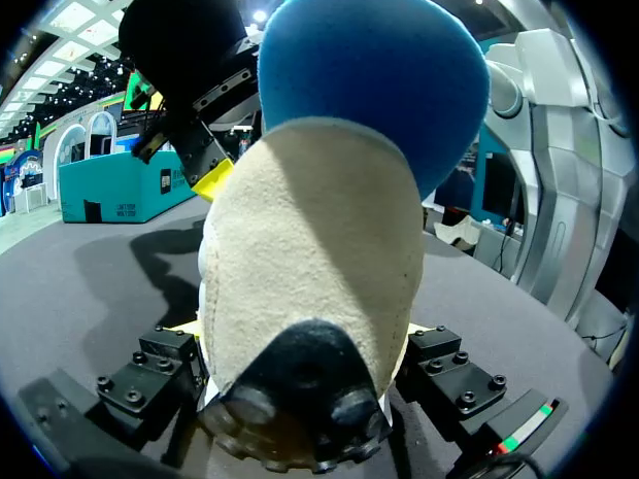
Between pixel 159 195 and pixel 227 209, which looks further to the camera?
pixel 159 195

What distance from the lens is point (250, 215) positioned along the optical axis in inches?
1.89

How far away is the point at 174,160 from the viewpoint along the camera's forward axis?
41.5 centimetres

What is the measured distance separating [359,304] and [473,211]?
2538 millimetres

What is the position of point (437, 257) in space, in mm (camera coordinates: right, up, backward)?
(194, -28, -320)

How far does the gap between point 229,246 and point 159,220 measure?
411 millimetres

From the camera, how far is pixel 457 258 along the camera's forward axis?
12.90 inches

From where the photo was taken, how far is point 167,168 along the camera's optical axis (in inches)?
15.13

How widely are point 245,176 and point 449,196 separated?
4137mm

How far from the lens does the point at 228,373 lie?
45 mm

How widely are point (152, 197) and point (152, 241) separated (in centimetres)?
14.8

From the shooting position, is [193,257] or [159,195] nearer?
[193,257]

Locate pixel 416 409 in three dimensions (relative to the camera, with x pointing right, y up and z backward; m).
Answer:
(0.056, -0.094, -0.085)

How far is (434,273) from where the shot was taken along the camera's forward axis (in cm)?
26.0

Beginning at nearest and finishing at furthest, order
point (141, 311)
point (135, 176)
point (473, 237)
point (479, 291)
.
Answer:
1. point (141, 311)
2. point (479, 291)
3. point (135, 176)
4. point (473, 237)

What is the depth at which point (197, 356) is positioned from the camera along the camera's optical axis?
0.211 ft

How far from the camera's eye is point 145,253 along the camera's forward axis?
0.695 feet

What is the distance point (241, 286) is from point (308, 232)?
0.78 inches

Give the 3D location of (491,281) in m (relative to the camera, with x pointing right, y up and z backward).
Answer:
(0.257, -0.062, -0.246)

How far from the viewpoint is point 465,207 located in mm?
2991

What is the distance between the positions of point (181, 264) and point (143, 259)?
5.9 cm

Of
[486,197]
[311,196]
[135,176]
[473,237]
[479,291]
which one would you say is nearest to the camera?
[311,196]
